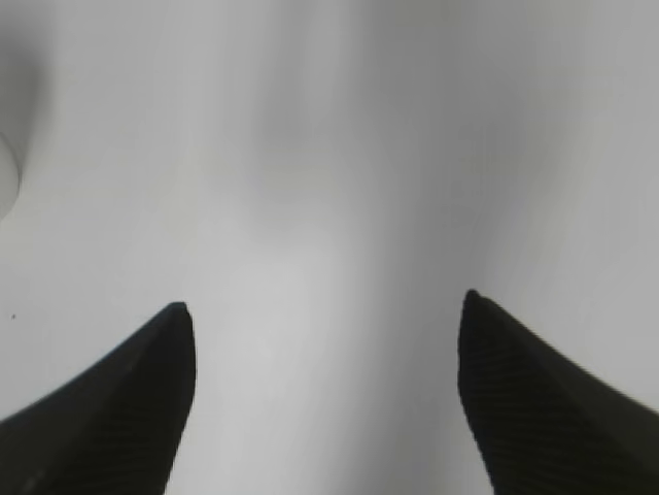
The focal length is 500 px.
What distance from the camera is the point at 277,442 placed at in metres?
0.23

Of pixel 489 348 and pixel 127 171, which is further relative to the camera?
pixel 127 171

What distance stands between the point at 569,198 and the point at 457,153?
2.03 inches

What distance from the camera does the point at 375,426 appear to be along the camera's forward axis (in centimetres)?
23.0

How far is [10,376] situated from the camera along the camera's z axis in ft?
0.73

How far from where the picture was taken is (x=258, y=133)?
0.21 metres

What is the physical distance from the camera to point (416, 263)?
0.714ft

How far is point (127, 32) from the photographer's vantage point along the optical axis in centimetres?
20.2

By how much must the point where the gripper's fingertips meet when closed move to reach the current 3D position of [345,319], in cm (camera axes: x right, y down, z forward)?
(0.7, 1.4, 10.0)

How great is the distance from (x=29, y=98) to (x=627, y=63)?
9.53 inches

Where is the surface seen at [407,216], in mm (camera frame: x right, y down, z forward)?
(32, -5, 214)

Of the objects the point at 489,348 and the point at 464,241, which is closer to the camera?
the point at 489,348

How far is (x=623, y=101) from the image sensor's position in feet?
0.69

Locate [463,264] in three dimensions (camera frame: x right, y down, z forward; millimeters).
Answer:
(57, 15, 218)

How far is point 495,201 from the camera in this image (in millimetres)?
214

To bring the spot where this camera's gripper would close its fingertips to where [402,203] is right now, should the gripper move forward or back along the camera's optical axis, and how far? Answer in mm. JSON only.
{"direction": "forward", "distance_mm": 92}

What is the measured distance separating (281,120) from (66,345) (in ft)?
0.44

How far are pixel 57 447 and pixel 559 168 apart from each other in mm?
204

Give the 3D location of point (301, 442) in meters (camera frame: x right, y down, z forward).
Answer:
(-0.014, 0.097, 0.230)

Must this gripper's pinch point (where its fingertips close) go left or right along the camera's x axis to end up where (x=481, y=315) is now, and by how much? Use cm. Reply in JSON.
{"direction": "right", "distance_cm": 3.3}

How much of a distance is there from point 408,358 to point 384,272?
0.04 m

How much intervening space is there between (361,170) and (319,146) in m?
0.02

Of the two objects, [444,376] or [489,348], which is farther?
[444,376]

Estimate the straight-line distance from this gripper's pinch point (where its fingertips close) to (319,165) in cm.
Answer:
10.3

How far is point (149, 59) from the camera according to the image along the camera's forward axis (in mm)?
203
